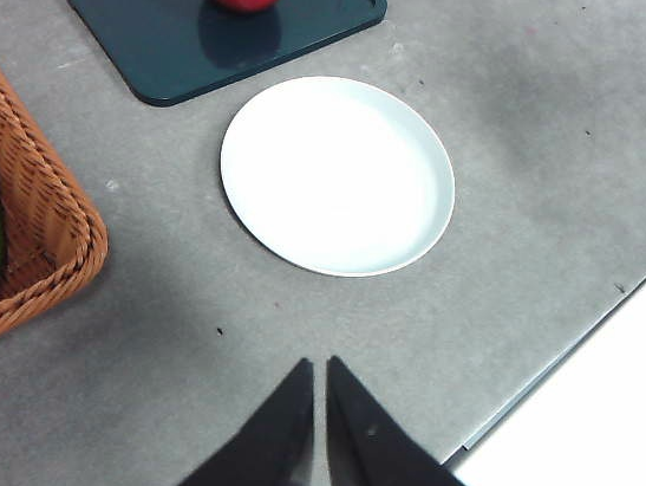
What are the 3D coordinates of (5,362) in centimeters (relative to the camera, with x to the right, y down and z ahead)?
(-19.4, 7.3, 32.8)

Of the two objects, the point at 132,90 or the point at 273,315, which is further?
the point at 132,90

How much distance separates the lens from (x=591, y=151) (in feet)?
1.66

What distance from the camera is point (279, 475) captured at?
0.252 feet

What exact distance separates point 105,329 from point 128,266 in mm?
46

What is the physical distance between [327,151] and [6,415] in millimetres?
289

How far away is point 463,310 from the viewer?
0.40 m

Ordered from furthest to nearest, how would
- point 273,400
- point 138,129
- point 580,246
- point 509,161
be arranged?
1. point 509,161
2. point 580,246
3. point 138,129
4. point 273,400

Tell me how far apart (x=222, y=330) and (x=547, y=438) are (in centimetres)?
23.5

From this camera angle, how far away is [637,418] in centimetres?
39.2

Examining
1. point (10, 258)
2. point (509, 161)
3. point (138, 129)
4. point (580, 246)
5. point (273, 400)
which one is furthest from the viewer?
point (509, 161)

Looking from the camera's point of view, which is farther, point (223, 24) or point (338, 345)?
point (223, 24)

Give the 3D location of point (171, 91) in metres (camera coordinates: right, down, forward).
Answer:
(-0.123, -0.123, 0.436)

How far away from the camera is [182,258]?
1.249ft

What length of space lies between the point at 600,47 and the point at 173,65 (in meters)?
0.45

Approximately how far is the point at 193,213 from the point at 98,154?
86 mm

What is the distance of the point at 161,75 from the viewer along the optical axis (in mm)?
444

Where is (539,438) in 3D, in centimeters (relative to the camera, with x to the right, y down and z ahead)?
(14.8, 13.4, 37.1)

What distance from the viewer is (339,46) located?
509 millimetres

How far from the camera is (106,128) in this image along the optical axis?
0.42 metres

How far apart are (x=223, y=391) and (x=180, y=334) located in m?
0.05

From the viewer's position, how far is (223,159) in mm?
408

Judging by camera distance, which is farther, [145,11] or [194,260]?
[145,11]
